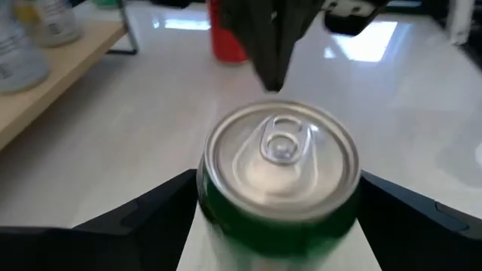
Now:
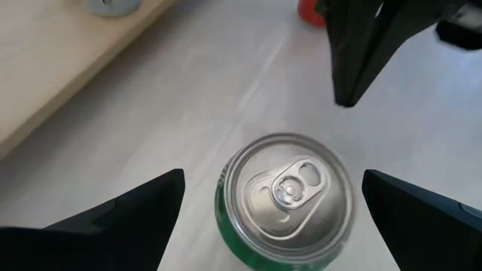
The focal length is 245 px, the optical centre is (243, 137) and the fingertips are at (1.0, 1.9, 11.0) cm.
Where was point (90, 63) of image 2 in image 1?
out of view
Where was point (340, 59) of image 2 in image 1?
[255, 51]
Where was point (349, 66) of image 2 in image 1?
[264, 50]
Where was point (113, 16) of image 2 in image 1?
[17, 89]
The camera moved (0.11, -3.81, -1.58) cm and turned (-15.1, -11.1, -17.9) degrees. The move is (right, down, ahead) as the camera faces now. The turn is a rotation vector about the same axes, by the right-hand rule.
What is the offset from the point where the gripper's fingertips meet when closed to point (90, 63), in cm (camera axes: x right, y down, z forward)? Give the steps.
In image 1: out of view, so can't triangulate
Depth ≈ 23.0 cm
Right of the camera ≈ -14.5 cm
Down from the camera ≈ -7.1 cm
Offset = (right, down, depth) − fingertips = (-14.5, -7.1, 23.0) − (1.0, 1.9, 11.0) = (-15.5, -9.0, 12.0) cm
Between the fingers? no
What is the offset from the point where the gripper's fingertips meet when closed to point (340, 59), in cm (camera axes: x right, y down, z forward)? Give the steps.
In image 1: (255, 51)
Lens distortion: small
With the camera's turn undone = (255, 51) rotated by (15.1, 11.1, 17.9) degrees = (351, -18)
Shift in y = -18 − 59 = -77 px
Pixels from centre = -18 − 137 = -155 px
Depth = (focal length × move down − pixels from centre × move ahead) / shift = (245 × (-3.81) − (-155) × (-1.58)) / (-77) = (-933.45 − 244.9) / (-77) = -1178.35 / (-77) = 15.3 cm
Right of the camera = (x − centre x) × depth / focal length = (340 − 243) × 15.3 / 245 = 6.1 cm
Down from the camera = (y − centre y) × depth / focal length = (59 − 137) × 15.3 / 245 = -4.9 cm
Offset = (right, down, depth) − fingertips = (6.1, -4.9, 15.3) − (1.0, 1.9, 11.0) = (5.1, -6.8, 4.3) cm
Between the fingers? no
